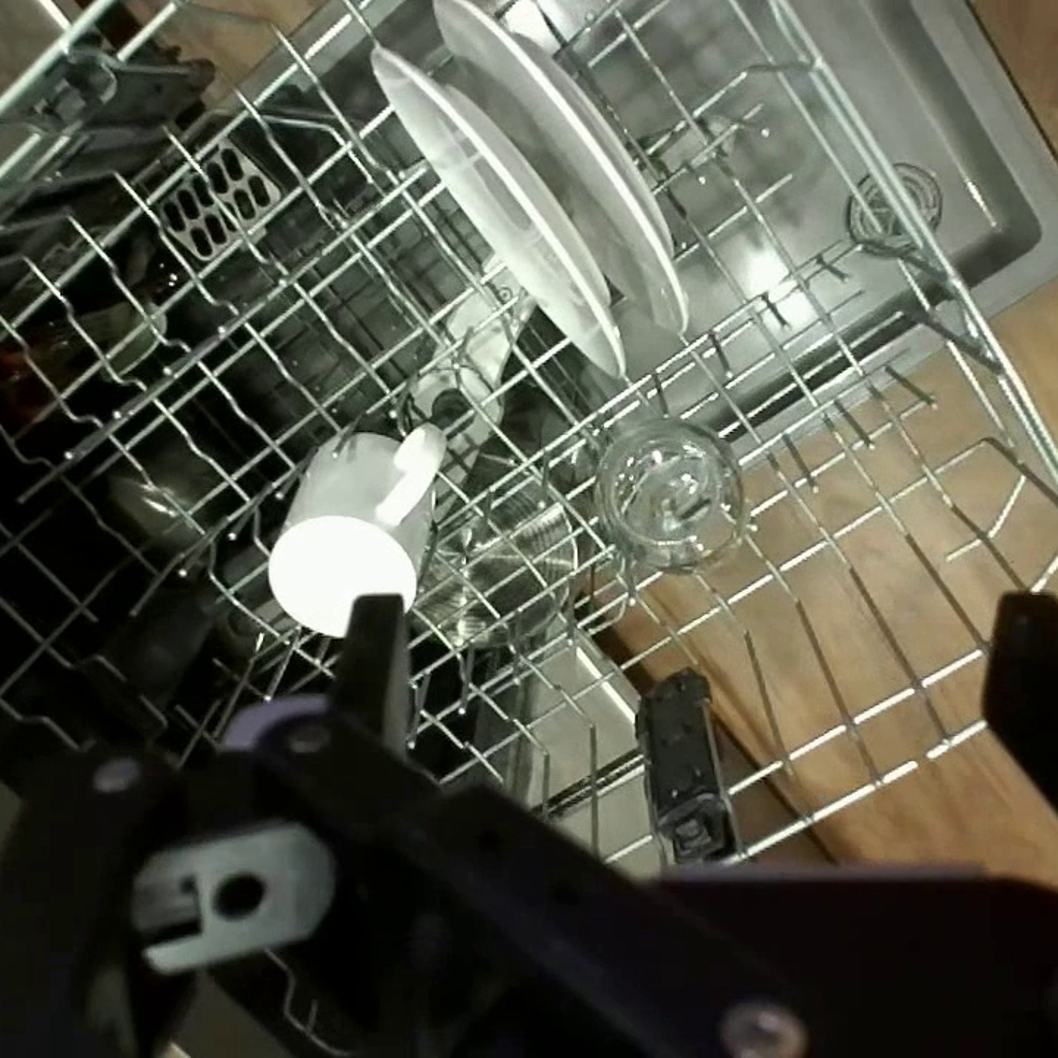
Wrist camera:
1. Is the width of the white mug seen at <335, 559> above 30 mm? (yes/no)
yes
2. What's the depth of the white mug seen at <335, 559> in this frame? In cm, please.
58
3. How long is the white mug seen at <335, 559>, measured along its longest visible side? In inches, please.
5
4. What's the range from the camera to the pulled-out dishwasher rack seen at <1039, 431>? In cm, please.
51
